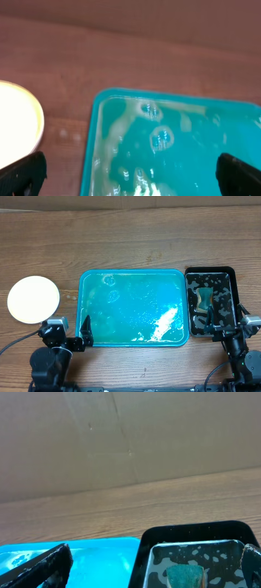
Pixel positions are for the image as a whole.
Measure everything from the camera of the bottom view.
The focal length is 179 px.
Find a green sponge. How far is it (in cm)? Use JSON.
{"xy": [186, 576], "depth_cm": 24.4}
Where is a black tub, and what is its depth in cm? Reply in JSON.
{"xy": [201, 531], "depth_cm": 32.8}
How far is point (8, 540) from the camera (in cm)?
49.1
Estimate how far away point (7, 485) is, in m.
0.741
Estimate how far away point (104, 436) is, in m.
0.588
